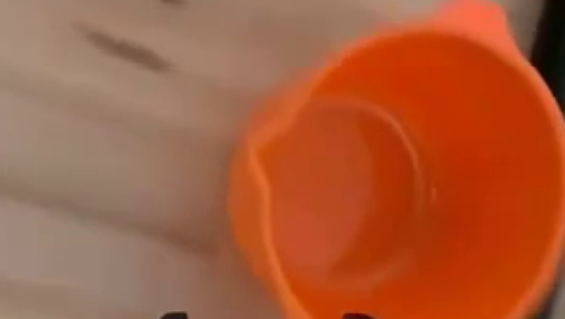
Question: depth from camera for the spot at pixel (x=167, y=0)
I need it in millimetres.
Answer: approx. 197 mm

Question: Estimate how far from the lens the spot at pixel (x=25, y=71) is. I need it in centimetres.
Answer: approx. 18.2 cm

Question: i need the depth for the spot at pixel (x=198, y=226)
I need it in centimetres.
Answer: approx. 19.7 cm

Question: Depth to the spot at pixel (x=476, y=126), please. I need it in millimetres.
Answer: approx. 196 mm

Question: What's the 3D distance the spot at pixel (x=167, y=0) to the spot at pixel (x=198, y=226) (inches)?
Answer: approx. 2.8 in

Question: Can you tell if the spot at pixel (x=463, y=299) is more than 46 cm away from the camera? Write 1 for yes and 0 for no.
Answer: 0

